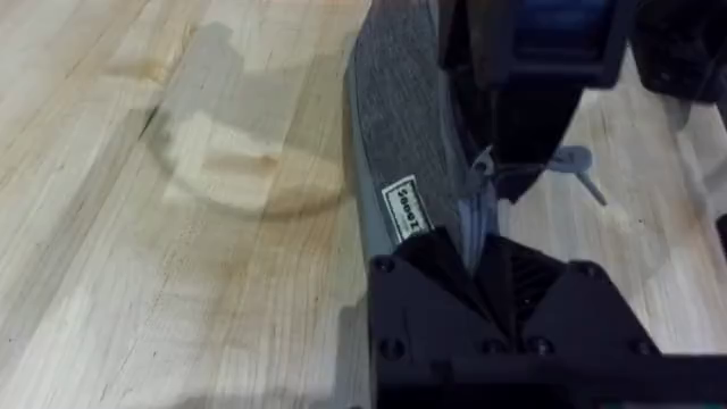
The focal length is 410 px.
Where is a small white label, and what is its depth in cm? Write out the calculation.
Pixel: (404, 205)
Endpoints: (390, 213), (423, 202)
Span in pixels = √((423 − 390)² + (213 − 202)²) = 35 px
True span ≈ 1.9 cm
Distance = focal length × true span / span in pixels = 410 × 1.9 / 35 = 22.3 cm
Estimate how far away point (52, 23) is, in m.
0.31
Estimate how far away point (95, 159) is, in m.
0.26
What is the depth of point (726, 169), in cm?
33.1
